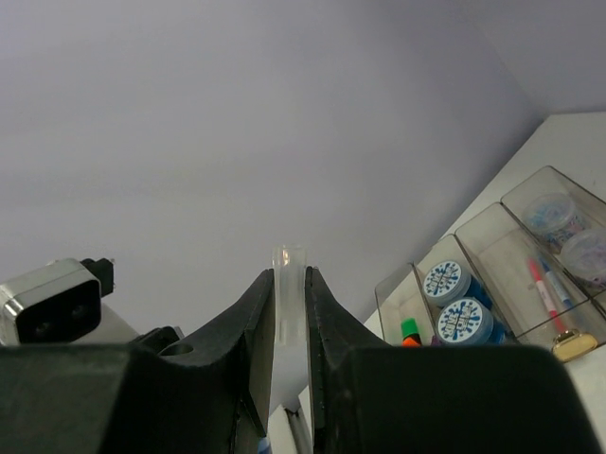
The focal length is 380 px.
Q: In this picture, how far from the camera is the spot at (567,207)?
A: 17.7in
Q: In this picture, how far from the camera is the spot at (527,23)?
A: 22.4in
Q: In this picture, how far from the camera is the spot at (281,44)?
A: 22.4in
